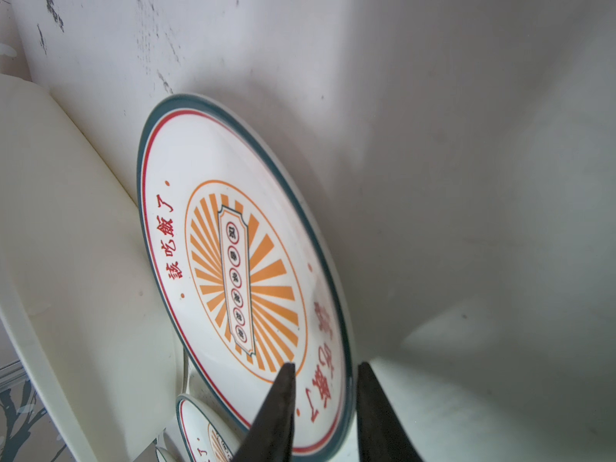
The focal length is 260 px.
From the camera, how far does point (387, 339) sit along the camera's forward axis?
0.293 feet

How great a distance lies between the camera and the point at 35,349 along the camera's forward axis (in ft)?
0.508

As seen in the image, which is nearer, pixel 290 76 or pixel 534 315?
pixel 534 315

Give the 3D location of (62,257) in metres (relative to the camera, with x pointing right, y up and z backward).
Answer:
(-0.157, -0.016, -0.178)

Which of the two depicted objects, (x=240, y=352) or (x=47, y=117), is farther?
(x=47, y=117)

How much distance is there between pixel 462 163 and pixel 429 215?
15mm

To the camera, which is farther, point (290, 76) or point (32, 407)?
point (32, 407)

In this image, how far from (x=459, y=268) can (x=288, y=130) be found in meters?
0.069

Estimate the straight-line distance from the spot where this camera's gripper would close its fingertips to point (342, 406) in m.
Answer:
0.012

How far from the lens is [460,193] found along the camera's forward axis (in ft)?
0.199

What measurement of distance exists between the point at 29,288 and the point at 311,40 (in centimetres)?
19.6

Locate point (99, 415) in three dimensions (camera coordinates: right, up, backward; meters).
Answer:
(-0.144, -0.120, -0.192)

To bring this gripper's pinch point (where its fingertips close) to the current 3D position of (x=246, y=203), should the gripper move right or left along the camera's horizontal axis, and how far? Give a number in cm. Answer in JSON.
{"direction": "left", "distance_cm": 3.2}

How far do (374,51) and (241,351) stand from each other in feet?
0.534

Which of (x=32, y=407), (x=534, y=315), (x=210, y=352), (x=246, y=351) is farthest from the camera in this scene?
(x=32, y=407)

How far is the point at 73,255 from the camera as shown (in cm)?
18.4

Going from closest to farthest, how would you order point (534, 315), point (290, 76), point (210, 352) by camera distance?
1. point (534, 315)
2. point (290, 76)
3. point (210, 352)

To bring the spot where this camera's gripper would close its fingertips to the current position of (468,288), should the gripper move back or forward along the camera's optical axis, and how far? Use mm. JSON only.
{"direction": "back", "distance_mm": 29}

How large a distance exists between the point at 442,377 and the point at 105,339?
21.2 cm

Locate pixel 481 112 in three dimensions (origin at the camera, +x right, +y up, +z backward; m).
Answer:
(0.038, 0.024, -0.053)

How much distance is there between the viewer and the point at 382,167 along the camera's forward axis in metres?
0.072

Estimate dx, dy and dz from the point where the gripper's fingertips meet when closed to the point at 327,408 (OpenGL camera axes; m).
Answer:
(0.003, -0.016, -0.007)

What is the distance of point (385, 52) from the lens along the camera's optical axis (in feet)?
0.209

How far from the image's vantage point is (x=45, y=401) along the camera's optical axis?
166 millimetres

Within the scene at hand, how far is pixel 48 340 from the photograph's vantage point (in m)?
0.160

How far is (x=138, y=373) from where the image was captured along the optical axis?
21.3 centimetres

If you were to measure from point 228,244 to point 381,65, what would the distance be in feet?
0.346
